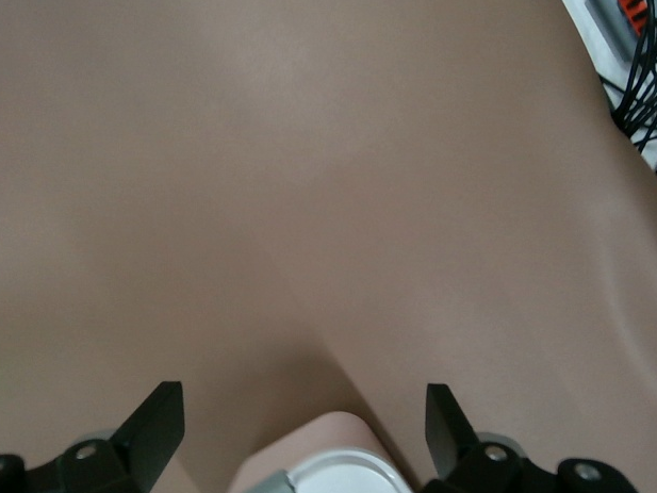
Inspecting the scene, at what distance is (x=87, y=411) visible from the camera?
1.766ft

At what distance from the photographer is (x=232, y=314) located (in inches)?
20.58

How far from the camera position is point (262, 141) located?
502 millimetres

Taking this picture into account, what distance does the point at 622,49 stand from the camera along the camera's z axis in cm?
48.8

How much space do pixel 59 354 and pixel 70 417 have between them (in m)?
0.088

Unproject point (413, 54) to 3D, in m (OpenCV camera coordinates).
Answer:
(0.101, -0.228, 0.489)

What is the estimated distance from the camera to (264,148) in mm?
503

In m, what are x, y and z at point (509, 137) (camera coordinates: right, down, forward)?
(0.219, -0.131, 0.496)

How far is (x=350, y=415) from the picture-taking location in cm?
51.6

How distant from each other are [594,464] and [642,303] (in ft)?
1.754

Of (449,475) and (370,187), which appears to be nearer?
(449,475)

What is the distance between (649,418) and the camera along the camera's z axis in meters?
0.526

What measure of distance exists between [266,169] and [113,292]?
0.821 ft

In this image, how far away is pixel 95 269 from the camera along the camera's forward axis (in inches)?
20.49

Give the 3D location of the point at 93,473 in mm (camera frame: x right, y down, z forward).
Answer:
(-55, 53, 96)

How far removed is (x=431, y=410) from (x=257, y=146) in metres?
0.422

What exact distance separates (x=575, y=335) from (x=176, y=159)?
54.7 cm

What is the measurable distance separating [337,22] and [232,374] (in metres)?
0.452

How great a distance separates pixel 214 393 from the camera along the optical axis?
533 millimetres

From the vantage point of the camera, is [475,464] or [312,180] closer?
[475,464]
